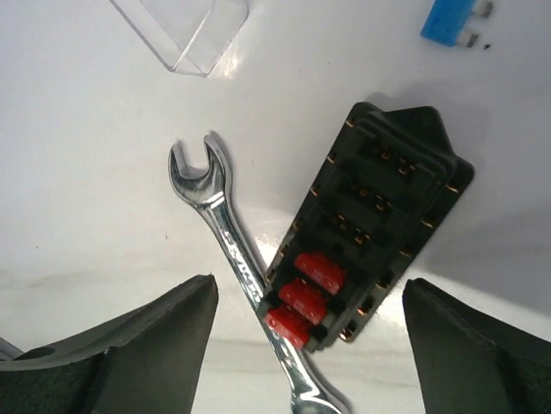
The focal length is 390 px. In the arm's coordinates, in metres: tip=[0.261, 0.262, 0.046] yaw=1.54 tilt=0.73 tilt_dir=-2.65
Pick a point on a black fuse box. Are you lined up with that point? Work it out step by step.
Black fuse box: at (391, 177)
Spot straight below the gripper: (304, 284)
Error right in the picture ≈ 0.031 m
Error up in the picture ≈ 0.042 m
Picture right, in the arm's axes = (cos(yaw), sin(yaw)) = (cos(1.54), sin(1.54)) = (0.031, 1.000)
Picture up, in the arm's axes = (-sin(yaw), cos(yaw)) = (-1.000, 0.031)
Move = error right * picture right + error up * picture up = 0.031 * (0.031, 1.000) + 0.042 * (-1.000, 0.031) = (-0.041, 0.032) m
New position = tip + move = (0.261, 0.262) + (-0.041, 0.032) = (0.220, 0.294) m
Distance to move = sqrt((-0.041)^2 + 0.032^2) = 0.052 m
Lined up (within 0.02 m)? 0.052 >= 0.02, so no
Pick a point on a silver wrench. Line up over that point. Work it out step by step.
Silver wrench: at (206, 194)
Spot straight below the gripper: (304, 284)
Error right in the picture ≈ -0.066 m
Error up in the picture ≈ 0.028 m
Picture right, in the arm's axes = (cos(yaw), sin(yaw)) = (cos(1.54), sin(1.54)) = (0.031, 1.000)
Picture up, in the arm's axes = (-sin(yaw), cos(yaw)) = (-1.000, 0.031)
Move = error right * picture right + error up * picture up = -0.066 * (0.031, 1.000) + 0.028 * (-1.000, 0.031) = (-0.030, -0.065) m
New position = tip + move = (0.261, 0.262) + (-0.030, -0.065) = (0.231, 0.197) m
Distance to move = sqrt((-0.030)^2 + (-0.065)^2) = 0.072 m
Lined up before moving (within 0.02 m)? 0.072 >= 0.02, so no
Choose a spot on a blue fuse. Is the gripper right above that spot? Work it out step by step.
Blue fuse: at (444, 29)
Spot straight below the gripper: (304, 284)
Error right in the picture ≈ 0.043 m
Error up in the picture ≈ 0.091 m
Picture right, in the arm's axes = (cos(yaw), sin(yaw)) = (cos(1.54), sin(1.54)) = (0.031, 1.000)
Picture up, in the arm's axes = (-sin(yaw), cos(yaw)) = (-1.000, 0.031)
Move = error right * picture right + error up * picture up = 0.043 * (0.031, 1.000) + 0.091 * (-1.000, 0.031) = (-0.090, 0.046) m
New position = tip + move = (0.261, 0.262) + (-0.090, 0.046) = (0.171, 0.308) m
Distance to move = sqrt((-0.090)^2 + 0.046^2) = 0.101 m
Lined up (within 0.02 m)? 0.101 >= 0.02, so no
